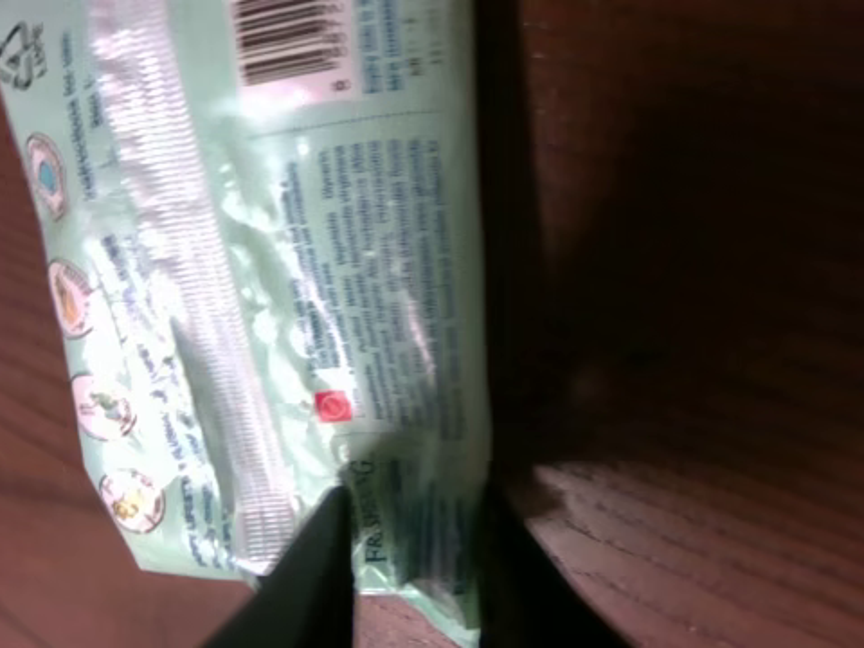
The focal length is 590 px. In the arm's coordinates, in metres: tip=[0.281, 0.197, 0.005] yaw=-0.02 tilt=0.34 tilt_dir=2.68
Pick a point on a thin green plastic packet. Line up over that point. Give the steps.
Thin green plastic packet: at (247, 134)
Where the gripper would land: (401, 535)
Offset right in the picture ≈ -0.018 m
Offset up in the picture ≈ 0.062 m
Picture right, in the arm's axes = (cos(yaw), sin(yaw)) = (cos(-0.02), sin(-0.02)) = (1.000, -0.020)
Picture up, in the arm's axes = (-sin(yaw), cos(yaw)) = (0.020, 1.000)
Move = offset right * picture right + offset up * picture up = -0.018 * (1.000, -0.020) + 0.062 * (0.020, 1.000) = (-0.017, 0.062) m
Target = tip + move = (0.281, 0.197) + (-0.017, 0.062) = (0.264, 0.259) m
Length of the move = sqrt((-0.017)^2 + 0.062^2) = 0.064 m
Lined up already (within 0.02 m)? 0.064 >= 0.02, so no
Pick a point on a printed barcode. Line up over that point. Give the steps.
Printed barcode: at (290, 29)
Where the gripper would land: (401, 535)
Offset right in the picture ≈ -0.011 m
Offset up in the picture ≈ 0.074 m
Picture right, in the arm's axes = (cos(yaw), sin(yaw)) = (cos(-0.02), sin(-0.02)) = (1.000, -0.020)
Picture up, in the arm's axes = (-sin(yaw), cos(yaw)) = (0.020, 1.000)
Move = offset right * picture right + offset up * picture up = -0.011 * (1.000, -0.020) + 0.074 * (0.020, 1.000) = (-0.010, 0.074) m
Target = tip + move = (0.281, 0.197) + (-0.010, 0.074) = (0.271, 0.271) m
Length of the move = sqrt((-0.010)^2 + 0.074^2) = 0.075 m
Lined up already (within 0.02 m)? 0.075 >= 0.02, so no
